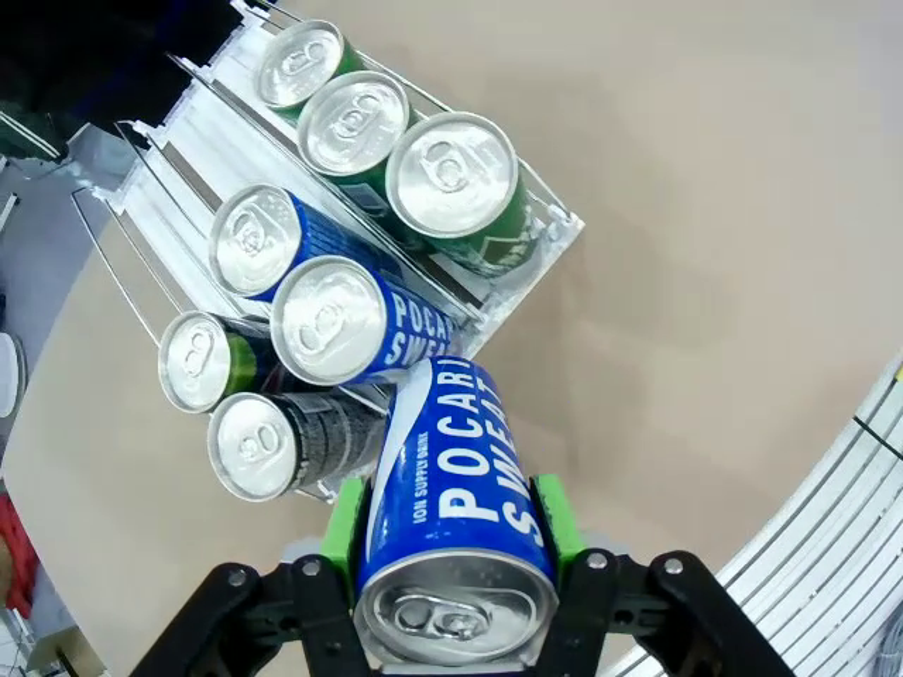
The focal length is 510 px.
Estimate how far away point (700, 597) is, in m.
0.09
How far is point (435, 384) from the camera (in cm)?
19.1
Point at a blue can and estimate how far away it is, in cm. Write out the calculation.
Location: (456, 474)
Edge pixels: (367, 514), (536, 514)
Span in pixels = 536 − 367 = 169 px
Actual span ≈ 4.6 cm
Depth = focal length × actual span ÷ span in pixels = 510 × 4.6 ÷ 169 = 13.9 cm
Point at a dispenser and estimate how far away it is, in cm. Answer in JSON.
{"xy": [184, 129], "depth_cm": 40.2}
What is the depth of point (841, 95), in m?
0.27
